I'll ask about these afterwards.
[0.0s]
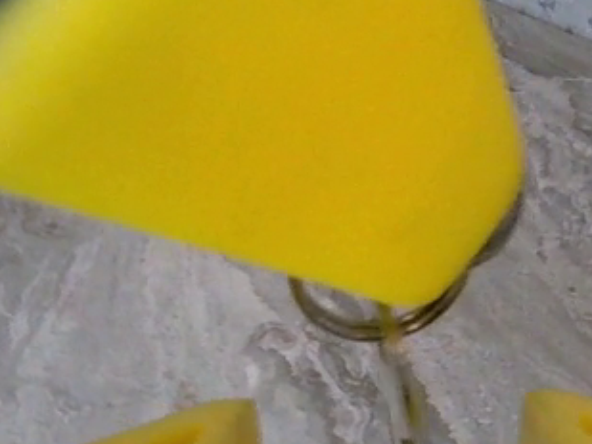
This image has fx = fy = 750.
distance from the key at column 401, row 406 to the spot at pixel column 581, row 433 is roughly 13.5 inches
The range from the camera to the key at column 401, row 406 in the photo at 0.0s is 16.2 inches.
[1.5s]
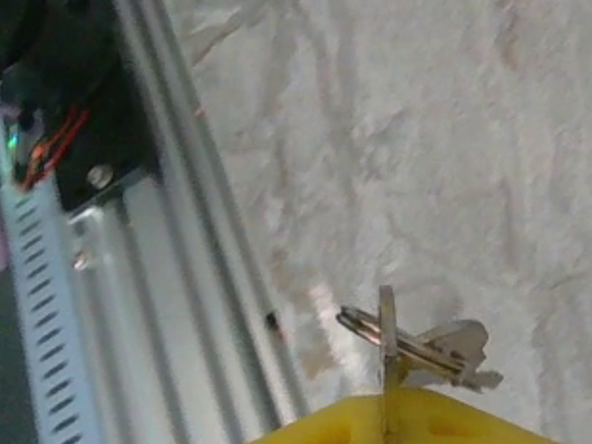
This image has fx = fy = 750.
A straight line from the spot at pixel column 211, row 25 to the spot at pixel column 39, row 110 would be 4.6 inches long.
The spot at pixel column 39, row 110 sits 18.8 inches from the camera.
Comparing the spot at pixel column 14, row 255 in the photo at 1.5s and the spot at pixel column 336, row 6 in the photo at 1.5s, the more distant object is the spot at pixel column 14, row 255 in the photo at 1.5s.
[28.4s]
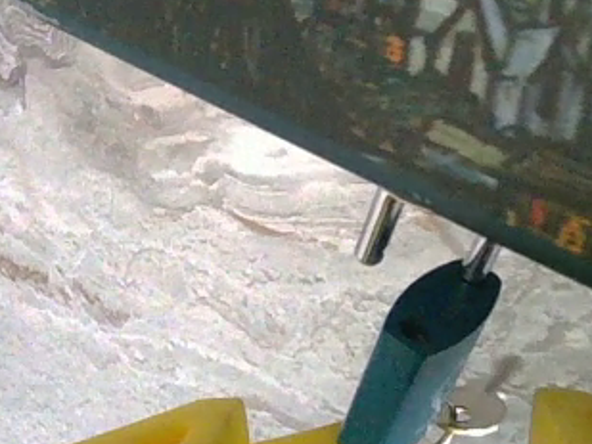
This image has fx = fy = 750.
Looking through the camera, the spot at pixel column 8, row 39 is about 11.3 inches away.
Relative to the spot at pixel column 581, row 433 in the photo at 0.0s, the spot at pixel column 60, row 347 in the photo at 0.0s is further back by 15.9 inches.
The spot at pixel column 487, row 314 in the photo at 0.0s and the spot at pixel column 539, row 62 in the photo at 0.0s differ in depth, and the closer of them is the spot at pixel column 487, row 314 in the photo at 0.0s.
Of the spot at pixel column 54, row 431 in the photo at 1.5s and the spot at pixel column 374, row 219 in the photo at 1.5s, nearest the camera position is the spot at pixel column 374, row 219 in the photo at 1.5s.
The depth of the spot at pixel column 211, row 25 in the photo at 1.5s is 19.0 inches.
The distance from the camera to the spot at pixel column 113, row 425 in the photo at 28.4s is 11.8 inches.
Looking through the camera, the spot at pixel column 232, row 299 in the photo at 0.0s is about 19.3 inches away.
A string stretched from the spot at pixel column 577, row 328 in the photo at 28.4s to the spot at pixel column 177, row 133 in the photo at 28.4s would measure 5.1 inches.
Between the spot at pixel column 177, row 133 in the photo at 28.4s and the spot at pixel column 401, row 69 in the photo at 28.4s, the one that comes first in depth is the spot at pixel column 401, row 69 in the photo at 28.4s.
